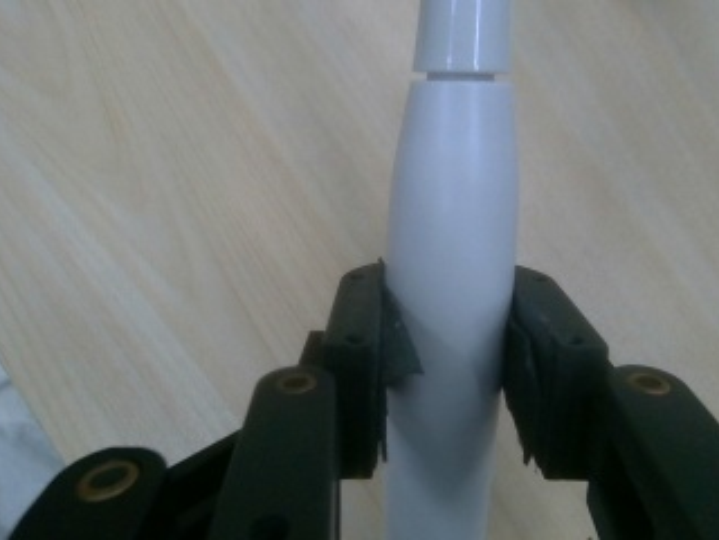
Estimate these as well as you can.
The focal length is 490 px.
depth of point [358, 435]
7.3 cm
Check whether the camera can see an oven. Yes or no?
no
Using depth, how far is point [61, 133] from point [138, 228]?
4.0 cm
